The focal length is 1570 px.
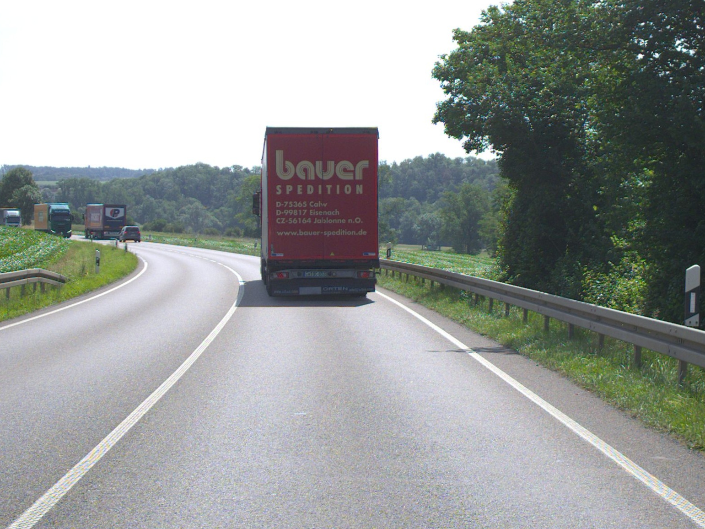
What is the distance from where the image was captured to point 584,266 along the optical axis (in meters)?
34.2

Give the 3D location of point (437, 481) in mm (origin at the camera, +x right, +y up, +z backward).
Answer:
(531, -1350, -9844)

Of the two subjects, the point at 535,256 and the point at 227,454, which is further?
the point at 535,256

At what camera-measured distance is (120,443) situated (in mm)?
11459

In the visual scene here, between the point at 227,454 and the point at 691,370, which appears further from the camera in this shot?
the point at 691,370

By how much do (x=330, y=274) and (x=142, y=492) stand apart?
85.1 ft

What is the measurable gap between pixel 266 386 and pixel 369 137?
1933cm

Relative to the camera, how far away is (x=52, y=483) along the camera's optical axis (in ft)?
31.5

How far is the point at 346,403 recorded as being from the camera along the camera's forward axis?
1434 centimetres

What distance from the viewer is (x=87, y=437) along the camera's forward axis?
38.6 ft

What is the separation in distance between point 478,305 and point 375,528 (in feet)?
72.0

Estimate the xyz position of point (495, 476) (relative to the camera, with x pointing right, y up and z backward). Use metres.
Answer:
(0.92, -1.35, -10.06)

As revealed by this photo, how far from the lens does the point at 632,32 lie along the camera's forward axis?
23.4 m

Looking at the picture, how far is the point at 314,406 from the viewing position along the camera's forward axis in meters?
14.0

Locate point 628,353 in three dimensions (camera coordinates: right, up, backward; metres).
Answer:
(3.15, -1.01, -17.88)

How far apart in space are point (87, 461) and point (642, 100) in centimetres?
1434

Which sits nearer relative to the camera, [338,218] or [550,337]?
[550,337]

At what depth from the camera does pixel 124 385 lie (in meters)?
15.8

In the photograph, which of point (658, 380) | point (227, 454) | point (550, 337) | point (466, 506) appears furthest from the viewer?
point (550, 337)

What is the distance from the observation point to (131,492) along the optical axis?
925 cm

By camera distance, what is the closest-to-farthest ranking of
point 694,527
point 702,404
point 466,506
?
1. point 694,527
2. point 466,506
3. point 702,404

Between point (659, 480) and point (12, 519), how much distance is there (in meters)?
4.04

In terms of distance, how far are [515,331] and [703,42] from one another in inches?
236
